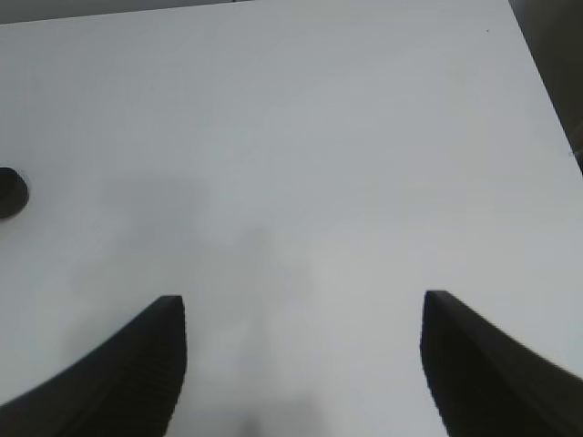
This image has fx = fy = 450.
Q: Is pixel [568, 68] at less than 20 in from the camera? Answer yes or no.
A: no
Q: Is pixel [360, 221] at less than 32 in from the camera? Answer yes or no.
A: yes
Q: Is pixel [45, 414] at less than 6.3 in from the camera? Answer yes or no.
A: yes
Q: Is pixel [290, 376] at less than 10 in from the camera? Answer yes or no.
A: no
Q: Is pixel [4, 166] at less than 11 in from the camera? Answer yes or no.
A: no
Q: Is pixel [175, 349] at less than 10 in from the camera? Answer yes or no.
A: yes
